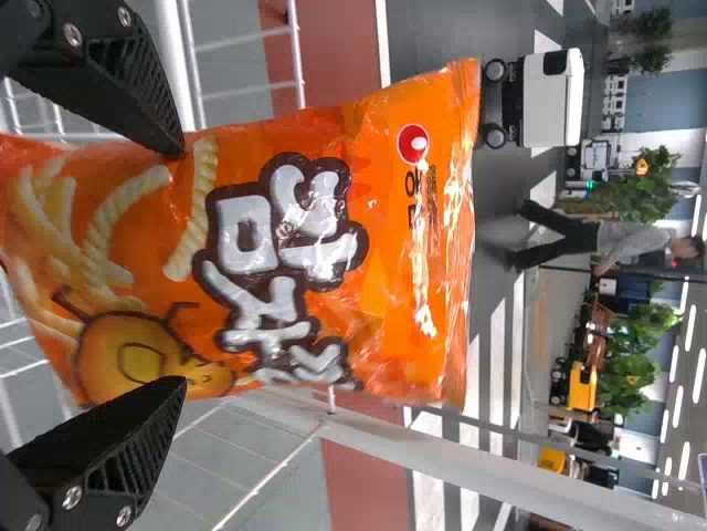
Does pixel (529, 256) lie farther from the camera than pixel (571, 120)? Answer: yes
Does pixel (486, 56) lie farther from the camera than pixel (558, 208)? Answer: no
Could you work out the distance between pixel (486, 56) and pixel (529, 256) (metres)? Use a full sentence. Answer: The straight-line distance between pixel (486, 56) and pixel (529, 256) is 2.57 m.
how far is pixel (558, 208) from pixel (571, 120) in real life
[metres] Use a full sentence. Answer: In the real scene, pixel (571, 120) and pixel (558, 208) are separated by 3.93 m, point to point.
